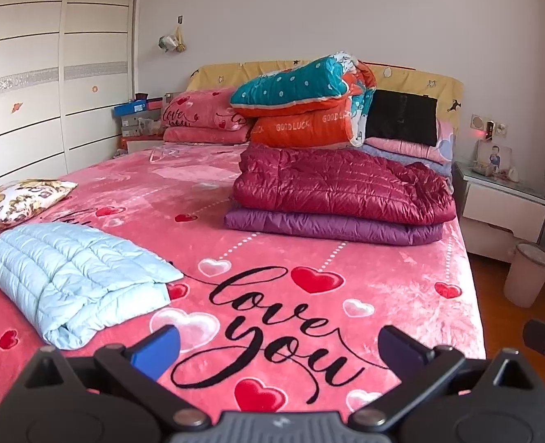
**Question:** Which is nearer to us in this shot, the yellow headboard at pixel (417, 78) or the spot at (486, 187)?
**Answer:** I'd say the spot at (486, 187).

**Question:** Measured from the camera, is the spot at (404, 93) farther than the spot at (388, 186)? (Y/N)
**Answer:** Y

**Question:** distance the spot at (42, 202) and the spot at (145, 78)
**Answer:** approx 2.1 m

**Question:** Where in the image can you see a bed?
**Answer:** (405, 297)

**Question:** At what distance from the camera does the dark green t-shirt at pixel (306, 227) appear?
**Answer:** I can't find the dark green t-shirt in this picture.

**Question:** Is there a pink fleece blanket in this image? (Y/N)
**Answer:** Y

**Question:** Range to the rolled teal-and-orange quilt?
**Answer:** I'd estimate 1.2 m.

